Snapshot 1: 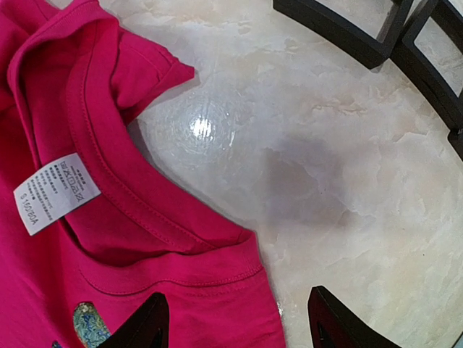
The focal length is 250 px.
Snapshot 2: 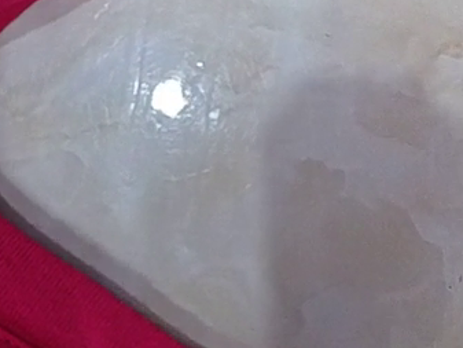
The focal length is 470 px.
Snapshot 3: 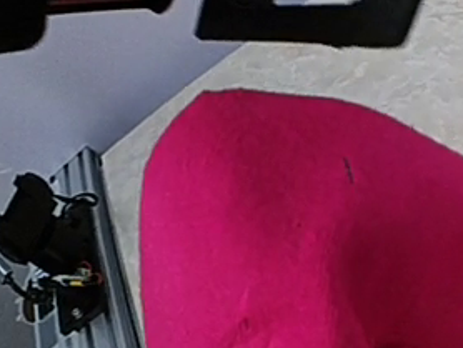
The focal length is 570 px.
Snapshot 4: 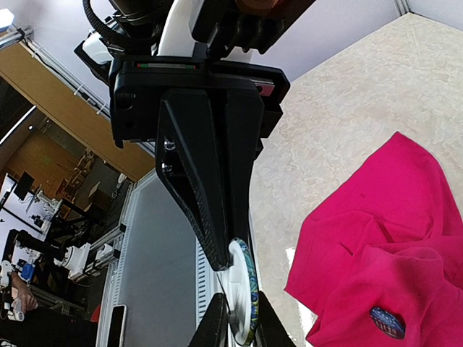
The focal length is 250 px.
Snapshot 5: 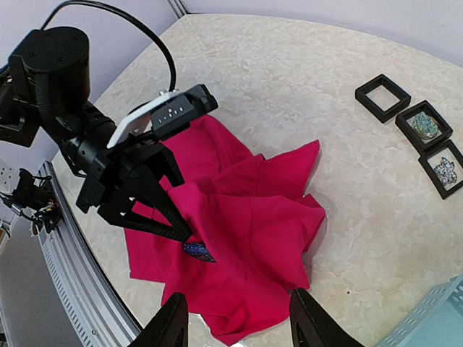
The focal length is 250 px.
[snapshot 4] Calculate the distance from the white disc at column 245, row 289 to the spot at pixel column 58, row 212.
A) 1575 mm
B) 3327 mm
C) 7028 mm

B)

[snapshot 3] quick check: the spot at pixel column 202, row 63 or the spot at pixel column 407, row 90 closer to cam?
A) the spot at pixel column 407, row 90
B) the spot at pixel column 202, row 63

A)

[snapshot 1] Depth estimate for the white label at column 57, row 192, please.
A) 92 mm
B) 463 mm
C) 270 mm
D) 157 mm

A)

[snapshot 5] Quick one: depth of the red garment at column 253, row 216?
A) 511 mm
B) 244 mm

B)

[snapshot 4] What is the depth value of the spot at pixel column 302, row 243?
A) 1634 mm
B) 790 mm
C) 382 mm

C)

